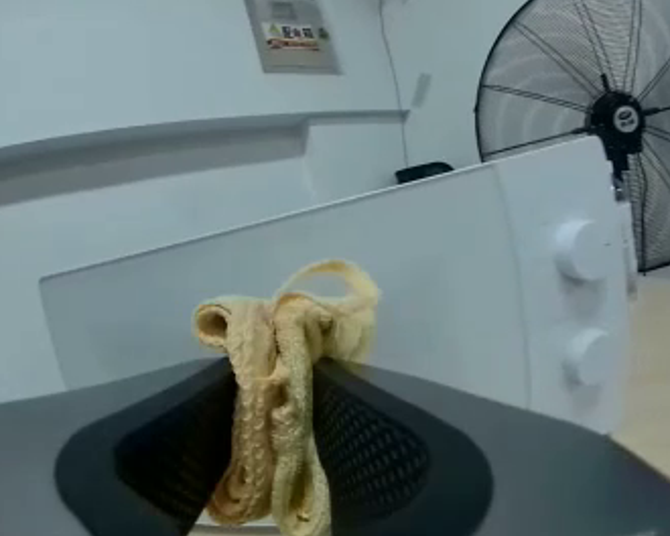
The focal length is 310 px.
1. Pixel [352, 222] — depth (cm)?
Close to 18.7 centimetres.
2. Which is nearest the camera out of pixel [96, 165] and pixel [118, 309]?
Should be pixel [118, 309].
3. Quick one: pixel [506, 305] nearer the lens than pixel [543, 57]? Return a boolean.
True
